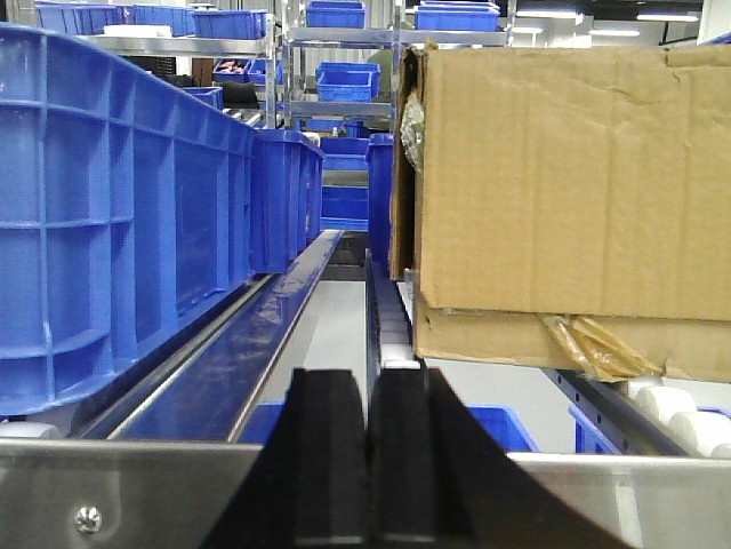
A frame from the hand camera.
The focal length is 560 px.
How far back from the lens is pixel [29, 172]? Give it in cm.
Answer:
Pixel [29, 172] has a depth from the camera of 23.6 cm.
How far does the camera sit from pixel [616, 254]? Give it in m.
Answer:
The camera is separated from pixel [616, 254] by 0.333 m.
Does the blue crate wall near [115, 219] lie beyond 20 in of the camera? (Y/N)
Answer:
N
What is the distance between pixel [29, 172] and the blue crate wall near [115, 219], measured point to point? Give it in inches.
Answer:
The straight-line distance between pixel [29, 172] and the blue crate wall near [115, 219] is 2.0 in.
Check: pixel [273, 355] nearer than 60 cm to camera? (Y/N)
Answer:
Y
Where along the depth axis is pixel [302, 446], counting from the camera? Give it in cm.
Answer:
The depth of pixel [302, 446] is 8.8 cm.
